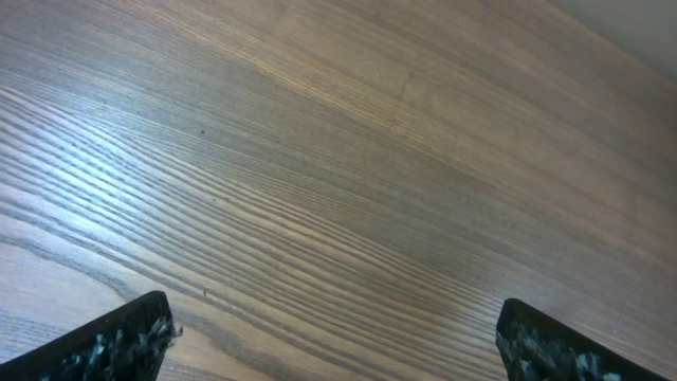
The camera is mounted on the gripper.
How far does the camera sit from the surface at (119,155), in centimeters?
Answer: approximately 28.9 centimeters
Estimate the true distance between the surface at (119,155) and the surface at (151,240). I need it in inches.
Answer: approximately 3.1 inches
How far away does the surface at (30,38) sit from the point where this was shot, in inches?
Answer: approximately 11.6 inches
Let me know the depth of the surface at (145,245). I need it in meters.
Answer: approximately 0.276 meters
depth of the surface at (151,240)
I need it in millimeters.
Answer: approximately 279 millimeters
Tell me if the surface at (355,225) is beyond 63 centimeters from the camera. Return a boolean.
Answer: false
